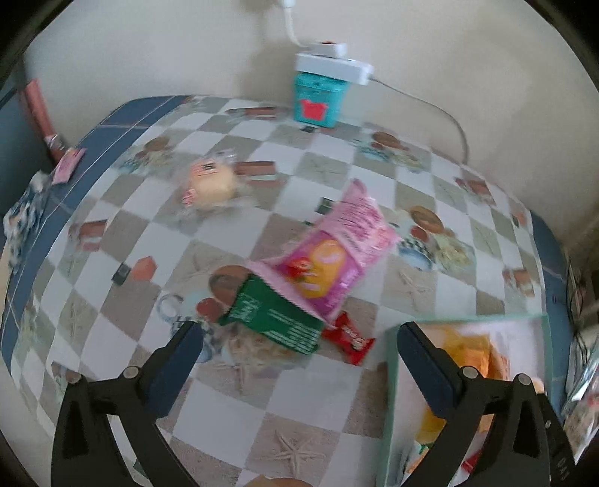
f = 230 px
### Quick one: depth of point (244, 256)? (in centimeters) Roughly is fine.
It's about 22 centimeters away.

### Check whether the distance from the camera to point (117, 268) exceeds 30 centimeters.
No

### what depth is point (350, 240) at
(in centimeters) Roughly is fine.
Roughly 15 centimeters.

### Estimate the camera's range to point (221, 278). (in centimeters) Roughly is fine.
About 21 centimeters.

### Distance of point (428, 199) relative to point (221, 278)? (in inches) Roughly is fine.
My estimate is 11 inches.

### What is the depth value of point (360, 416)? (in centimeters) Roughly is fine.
The depth is 16 centimeters.

